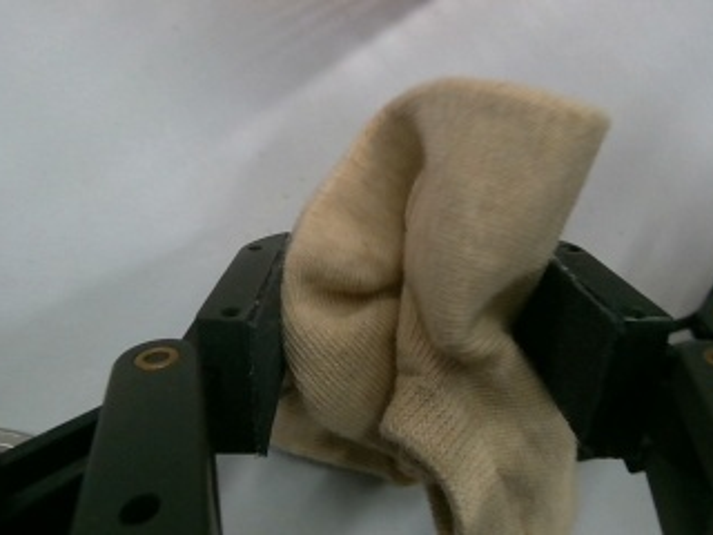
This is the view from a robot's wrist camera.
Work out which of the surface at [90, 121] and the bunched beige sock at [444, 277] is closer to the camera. The bunched beige sock at [444, 277]
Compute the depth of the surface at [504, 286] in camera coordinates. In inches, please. About 3.0 inches
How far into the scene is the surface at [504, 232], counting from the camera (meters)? About 0.071 meters
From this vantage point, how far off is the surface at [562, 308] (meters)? About 0.078 meters
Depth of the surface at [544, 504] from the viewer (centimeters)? About 8.1 centimeters
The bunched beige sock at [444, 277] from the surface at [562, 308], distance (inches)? About 0.8 inches
